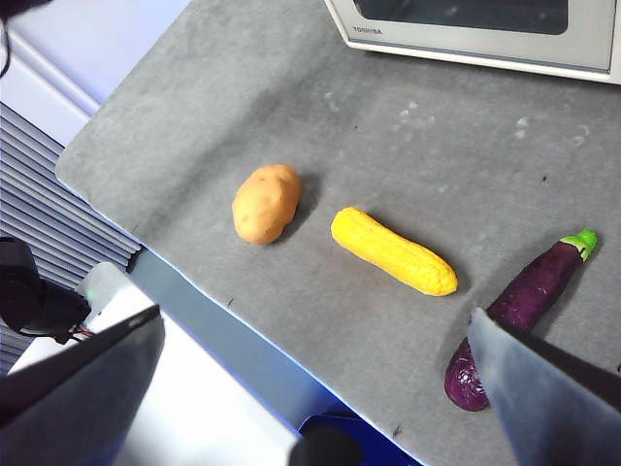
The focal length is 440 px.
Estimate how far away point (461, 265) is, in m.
0.38
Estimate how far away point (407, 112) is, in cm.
48.5
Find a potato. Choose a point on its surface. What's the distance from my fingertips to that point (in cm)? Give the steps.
Where the fingertips would meet: pixel (317, 316), depth ≈ 13.4 cm
Potato: pixel (267, 203), depth ≈ 44.5 cm
Forward = object depth − fingertip depth = 44.5 − 13.4 = 31.1 cm
Right of the fingertips ≈ -5.2 cm
Down from the fingertips ≈ -5.5 cm
Total distance = √(forward² + right² + down²) = √(31.1² + (-5.2)² + (-5.5)²) = 32.0 cm
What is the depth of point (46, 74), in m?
1.28
